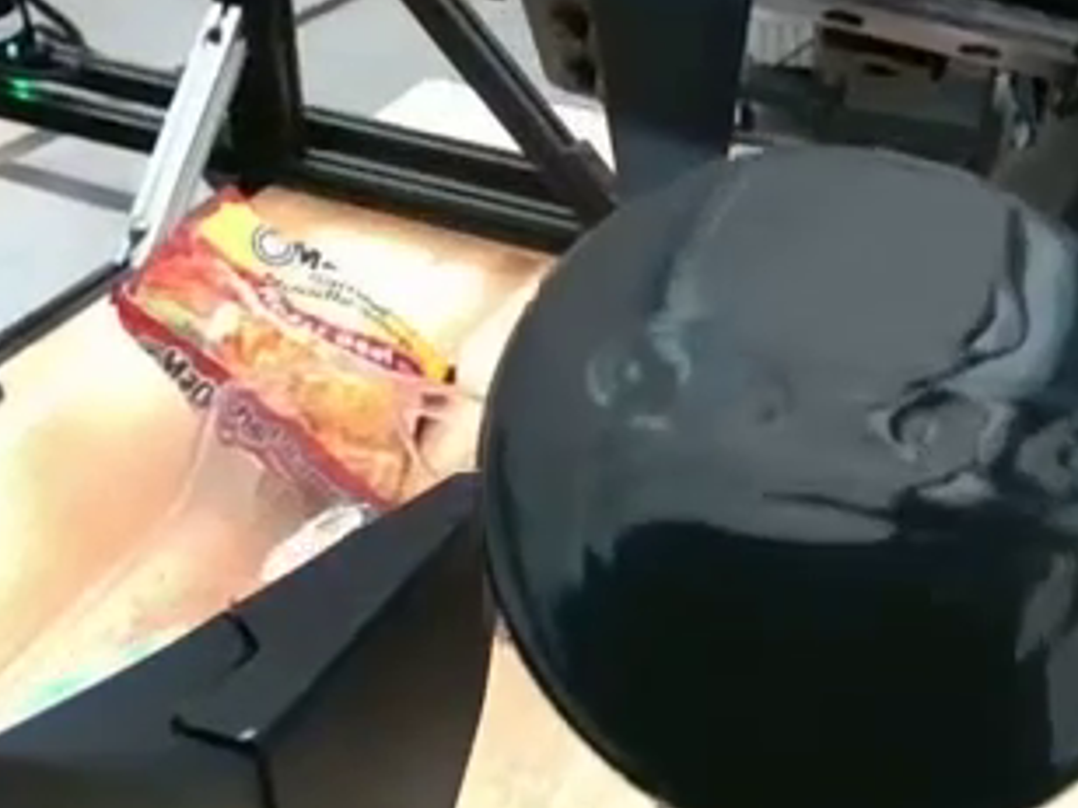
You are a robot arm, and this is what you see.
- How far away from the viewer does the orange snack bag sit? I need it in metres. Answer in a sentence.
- I'd estimate 0.426 m.
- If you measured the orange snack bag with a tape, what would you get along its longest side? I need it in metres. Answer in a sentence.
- It comes to about 0.130 m.
